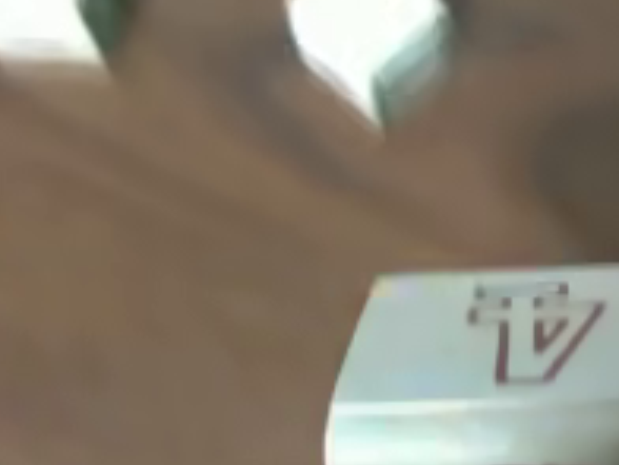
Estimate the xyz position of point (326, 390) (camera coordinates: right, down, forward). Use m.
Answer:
(0.005, 0.041, 0.271)

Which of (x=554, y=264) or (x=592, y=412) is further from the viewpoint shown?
(x=554, y=264)

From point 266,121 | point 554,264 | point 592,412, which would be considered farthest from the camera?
point 266,121

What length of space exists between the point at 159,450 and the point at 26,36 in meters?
0.114

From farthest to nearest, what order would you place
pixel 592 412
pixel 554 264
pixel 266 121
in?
1. pixel 266 121
2. pixel 554 264
3. pixel 592 412

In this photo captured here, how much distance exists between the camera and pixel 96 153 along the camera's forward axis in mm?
300

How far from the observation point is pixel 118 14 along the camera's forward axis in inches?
12.25

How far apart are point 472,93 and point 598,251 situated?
0.059 meters

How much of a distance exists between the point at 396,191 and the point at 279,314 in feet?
0.152

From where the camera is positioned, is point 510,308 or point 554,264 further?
point 554,264

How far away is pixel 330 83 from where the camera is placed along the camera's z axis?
0.293 metres

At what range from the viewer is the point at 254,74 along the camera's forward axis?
303 mm

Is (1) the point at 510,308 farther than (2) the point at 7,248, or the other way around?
(2) the point at 7,248

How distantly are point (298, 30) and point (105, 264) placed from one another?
0.264 feet

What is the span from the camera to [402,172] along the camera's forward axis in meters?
0.288

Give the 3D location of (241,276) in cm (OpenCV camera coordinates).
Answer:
(-1.7, 1.2, 28.4)

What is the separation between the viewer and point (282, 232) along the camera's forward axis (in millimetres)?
286

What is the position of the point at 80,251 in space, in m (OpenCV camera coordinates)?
(-0.059, 0.005, 0.291)

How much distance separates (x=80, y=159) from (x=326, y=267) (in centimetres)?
7.5

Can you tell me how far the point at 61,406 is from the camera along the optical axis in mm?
278

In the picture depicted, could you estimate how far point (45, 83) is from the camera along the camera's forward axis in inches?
12.15

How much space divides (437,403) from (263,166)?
219mm

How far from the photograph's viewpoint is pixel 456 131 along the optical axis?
0.290 meters
